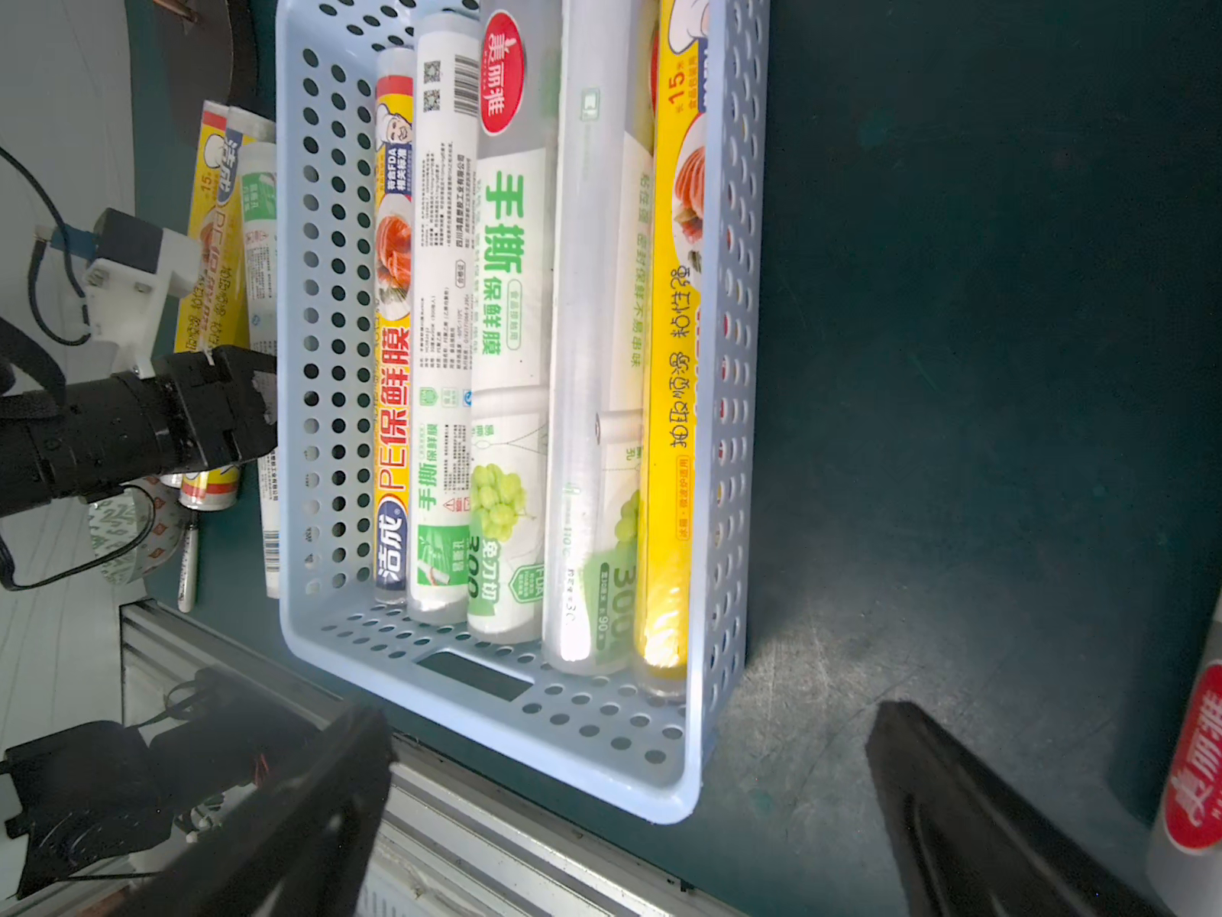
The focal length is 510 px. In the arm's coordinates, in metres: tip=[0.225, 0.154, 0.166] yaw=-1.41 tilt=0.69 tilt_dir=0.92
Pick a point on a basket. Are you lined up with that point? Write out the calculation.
Basket: at (628, 746)
Going straight down, the gripper lands at: (790, 576)
Error right in the picture ~ -0.046 m
Error up in the picture ~ -0.053 m
Picture right, in the arm's axes = (cos(yaw), sin(yaw)) = (cos(-1.41), sin(-1.41)) = (0.160, -0.987)
Picture up, in the arm's axes = (-sin(yaw), cos(yaw)) = (0.987, 0.160)
Move = error right * picture right + error up * picture up = -0.046 * (0.160, -0.987) + (-0.053) * (0.987, 0.160) = (-0.060, 0.037) m
Target = tip + move = (0.225, 0.154) + (-0.060, 0.037) = (0.165, 0.191) m
Length of the move = sqrt((-0.060)**2 + 0.037**2) = 0.070 m
Lined up (within 0.02 m)? 0.070 >= 0.02, so no
